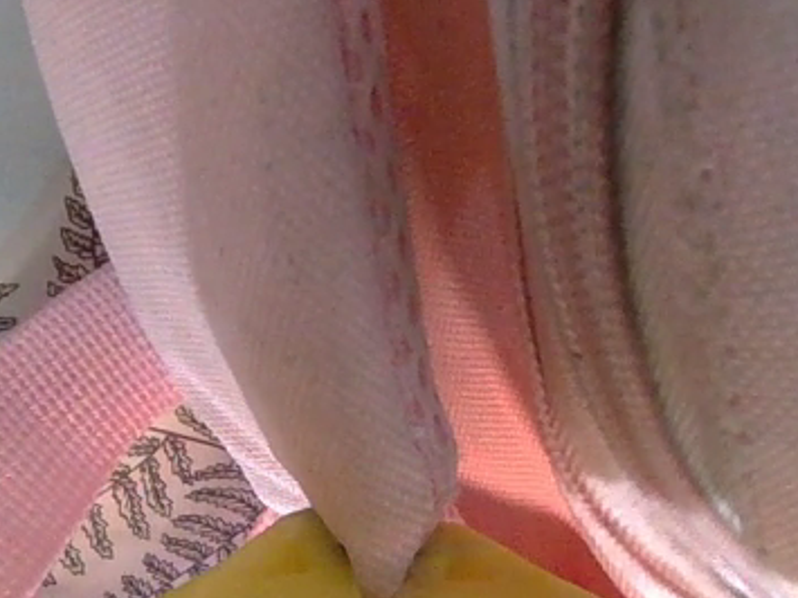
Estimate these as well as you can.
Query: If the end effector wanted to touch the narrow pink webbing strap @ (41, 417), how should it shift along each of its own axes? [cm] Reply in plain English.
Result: Seen from the gripper's frame, the fingertips reach the narrow pink webbing strap @ (41, 417) by moving 4.4 cm left, 0.2 cm up and 2.4 cm forward.
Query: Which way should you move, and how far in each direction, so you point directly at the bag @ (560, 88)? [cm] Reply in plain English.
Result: To aim the arm at the bag @ (560, 88), jog it 1.7 cm right and 5.0 cm up.
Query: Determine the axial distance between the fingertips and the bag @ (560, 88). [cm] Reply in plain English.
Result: The along-axis distance from the fingertips to the bag @ (560, 88) works out to 1.0 cm.
